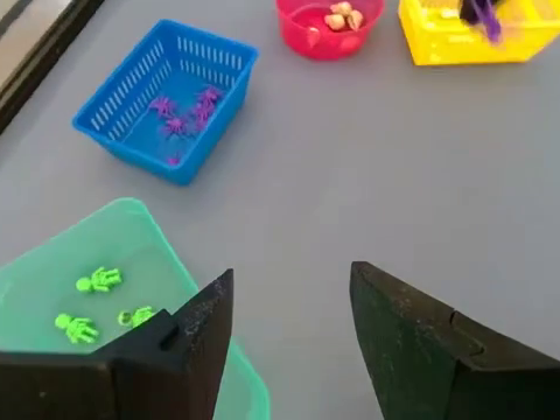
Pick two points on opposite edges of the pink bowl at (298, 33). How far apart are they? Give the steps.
Actual size ≈ 9.6 cm
Edge pixels: (280, 30), (370, 30)
Apparent size = 370 - 280 = 90 px
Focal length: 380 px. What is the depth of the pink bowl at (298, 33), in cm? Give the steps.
Distance = focal length × actual size / apparent size = 380 × 9.6 / 90 = 40.5 cm
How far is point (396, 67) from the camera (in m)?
0.419
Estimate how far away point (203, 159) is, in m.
0.362
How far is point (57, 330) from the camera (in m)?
0.303
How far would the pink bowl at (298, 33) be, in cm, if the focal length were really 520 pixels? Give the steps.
Distance = focal length × actual size / apparent size = 520 × 9.6 / 90 = 55.5 cm
